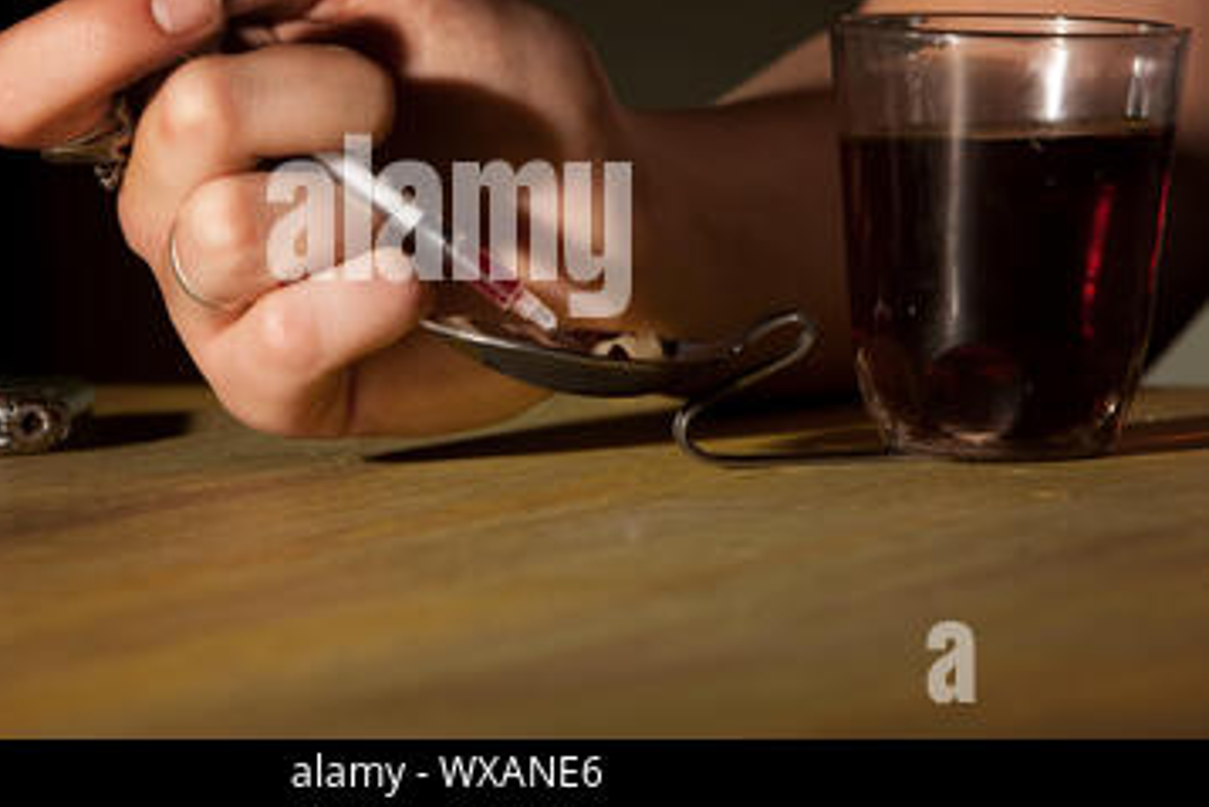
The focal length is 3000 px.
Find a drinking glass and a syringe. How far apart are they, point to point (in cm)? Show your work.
Drinking glass: pixel (1004, 224), depth ≈ 55.1 cm
Syringe: pixel (386, 204), depth ≈ 58.0 cm
Difference in the image plane ≈ 11.4 cm
Depth difference = 58.0 - 55.1 = 2.9 cm
Total distance = √(difference in the image plane² + depth difference²) = √(11.4² + 2.9²) = 11.8 cm
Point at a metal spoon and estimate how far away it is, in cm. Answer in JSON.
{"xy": [646, 373], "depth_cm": 59.2}
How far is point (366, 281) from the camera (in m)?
0.577
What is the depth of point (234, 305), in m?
0.599
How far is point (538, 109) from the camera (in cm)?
63.4
